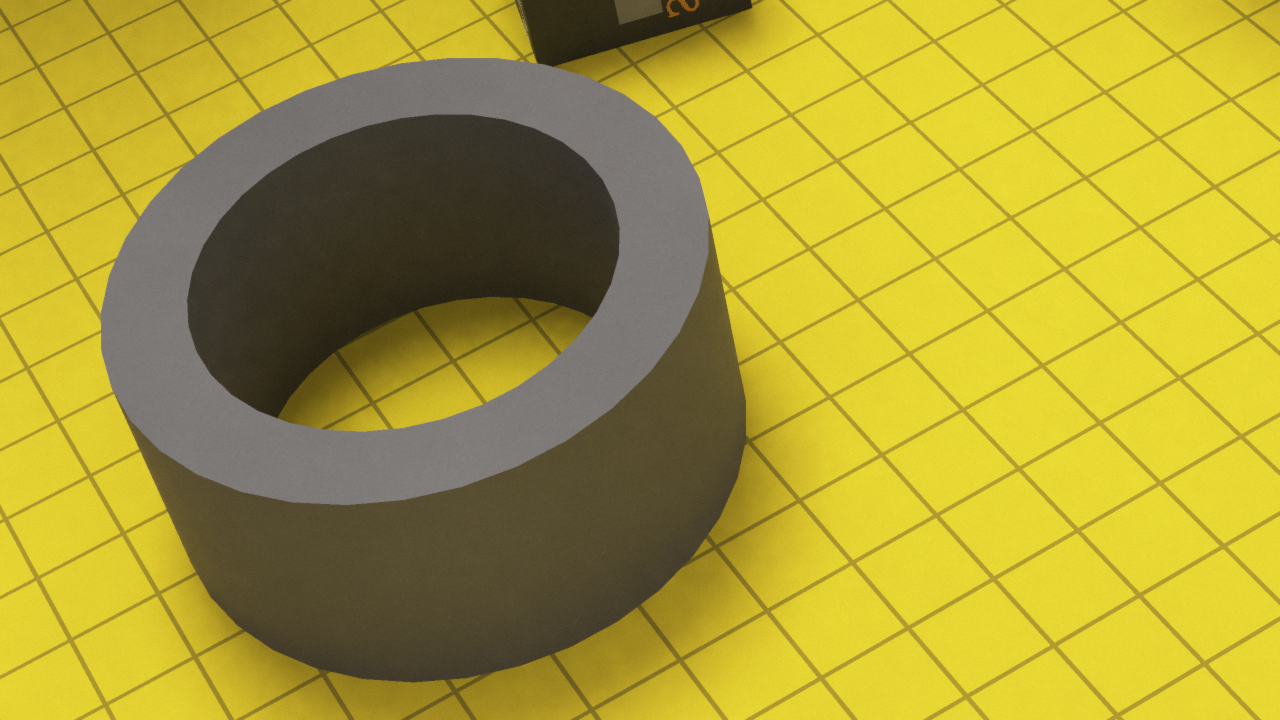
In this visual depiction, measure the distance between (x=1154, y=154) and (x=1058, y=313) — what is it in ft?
0.148

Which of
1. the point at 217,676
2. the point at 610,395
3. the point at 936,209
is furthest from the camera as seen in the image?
the point at 936,209

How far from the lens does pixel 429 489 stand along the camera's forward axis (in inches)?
16.76

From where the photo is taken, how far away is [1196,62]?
53.4cm

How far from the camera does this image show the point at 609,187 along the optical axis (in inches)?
18.36

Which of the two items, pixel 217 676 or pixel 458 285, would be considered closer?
pixel 217 676

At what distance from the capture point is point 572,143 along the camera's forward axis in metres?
0.476

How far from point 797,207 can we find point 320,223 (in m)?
0.094

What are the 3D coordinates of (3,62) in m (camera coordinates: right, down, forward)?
(-0.141, -0.066, 0.597)

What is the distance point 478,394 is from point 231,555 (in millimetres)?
71

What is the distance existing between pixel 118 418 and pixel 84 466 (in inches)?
0.49

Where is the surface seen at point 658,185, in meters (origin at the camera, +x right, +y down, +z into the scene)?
(0.003, -0.030, 0.465)

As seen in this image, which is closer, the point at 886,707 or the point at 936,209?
the point at 886,707

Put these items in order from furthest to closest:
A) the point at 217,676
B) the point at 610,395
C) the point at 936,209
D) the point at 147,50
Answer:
1. the point at 147,50
2. the point at 936,209
3. the point at 217,676
4. the point at 610,395

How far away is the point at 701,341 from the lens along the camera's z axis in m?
0.451

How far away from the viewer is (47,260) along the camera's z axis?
21.65 inches

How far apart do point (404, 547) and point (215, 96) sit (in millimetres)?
176

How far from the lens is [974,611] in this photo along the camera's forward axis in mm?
452

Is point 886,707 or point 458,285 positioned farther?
point 458,285

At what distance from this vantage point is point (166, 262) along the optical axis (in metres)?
0.472

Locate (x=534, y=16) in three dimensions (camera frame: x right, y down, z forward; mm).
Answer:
(-22, -71, 554)

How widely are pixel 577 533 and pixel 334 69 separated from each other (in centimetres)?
17.1

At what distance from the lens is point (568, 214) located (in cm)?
49.3
